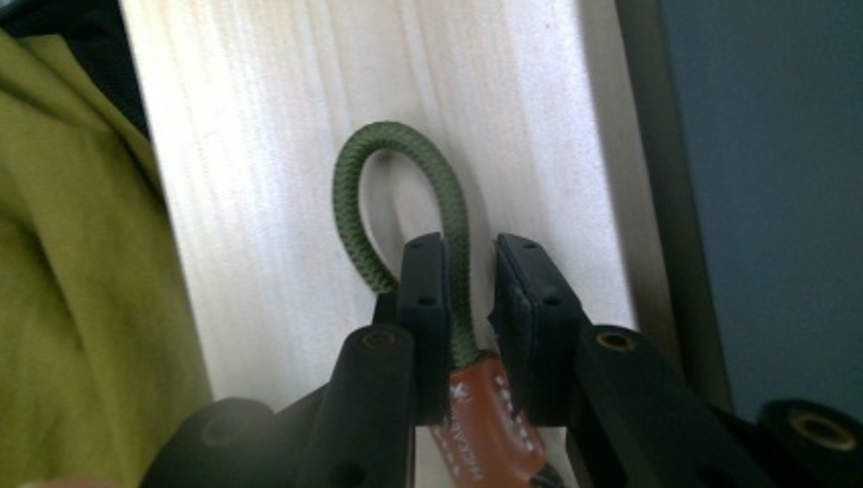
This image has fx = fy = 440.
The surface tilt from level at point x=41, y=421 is 41 degrees.
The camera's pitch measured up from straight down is 12 degrees.
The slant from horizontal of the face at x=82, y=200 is 35 degrees.
